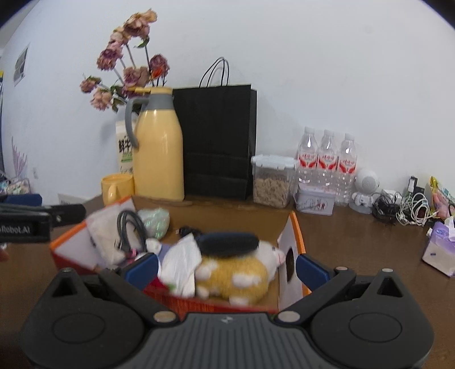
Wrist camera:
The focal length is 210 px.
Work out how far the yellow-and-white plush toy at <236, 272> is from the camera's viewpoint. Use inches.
The camera is 9.3 in from the yellow-and-white plush toy at <236, 272>.
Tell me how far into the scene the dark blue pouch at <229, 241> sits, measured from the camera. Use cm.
It's roughly 24.9 cm from the lens.
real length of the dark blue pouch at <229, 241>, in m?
Approximately 0.075 m.
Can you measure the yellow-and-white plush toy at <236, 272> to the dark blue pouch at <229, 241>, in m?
About 0.038 m, straight-line.
